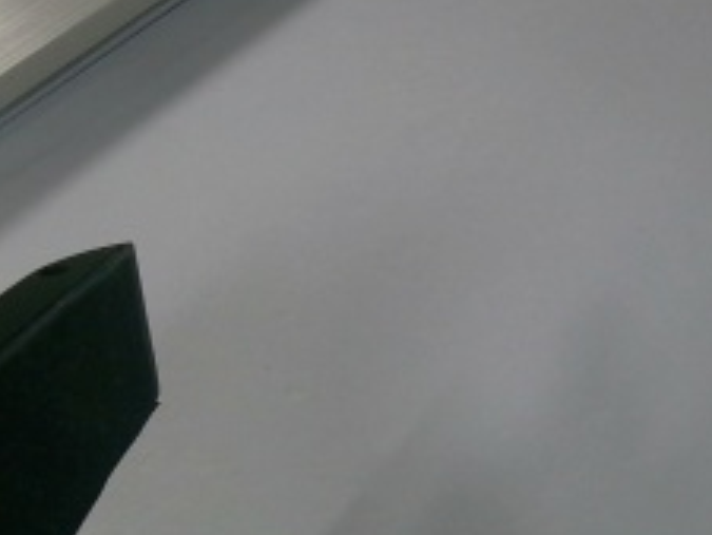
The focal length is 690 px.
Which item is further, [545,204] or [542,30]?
[542,30]

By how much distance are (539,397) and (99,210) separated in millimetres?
135

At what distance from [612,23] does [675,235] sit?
0.087m

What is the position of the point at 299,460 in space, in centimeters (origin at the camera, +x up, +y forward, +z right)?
(-4.2, 15.0, -1.2)

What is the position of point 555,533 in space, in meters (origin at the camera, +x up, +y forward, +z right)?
(-0.053, 0.131, 0.040)

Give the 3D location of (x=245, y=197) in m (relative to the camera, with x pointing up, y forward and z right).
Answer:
(0.019, 0.198, -0.031)

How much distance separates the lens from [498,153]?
0.631 feet

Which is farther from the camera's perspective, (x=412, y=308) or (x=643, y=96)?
(x=643, y=96)

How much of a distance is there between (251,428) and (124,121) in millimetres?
119

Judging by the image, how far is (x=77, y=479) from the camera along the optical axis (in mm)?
82

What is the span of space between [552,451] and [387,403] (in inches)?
1.48

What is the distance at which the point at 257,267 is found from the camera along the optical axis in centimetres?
18.3

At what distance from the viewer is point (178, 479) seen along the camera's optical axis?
0.152 metres

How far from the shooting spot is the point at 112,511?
5.91 inches

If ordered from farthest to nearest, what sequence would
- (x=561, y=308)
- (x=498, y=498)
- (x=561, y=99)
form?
(x=561, y=99)
(x=561, y=308)
(x=498, y=498)

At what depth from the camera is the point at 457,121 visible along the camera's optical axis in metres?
0.202

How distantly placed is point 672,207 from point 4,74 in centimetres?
20.4

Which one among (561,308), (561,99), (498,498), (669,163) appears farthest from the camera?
(561,99)

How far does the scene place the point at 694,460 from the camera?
0.134m

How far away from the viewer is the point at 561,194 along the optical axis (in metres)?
0.180

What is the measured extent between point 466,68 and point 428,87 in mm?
14

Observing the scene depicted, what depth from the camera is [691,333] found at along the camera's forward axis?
0.151 m
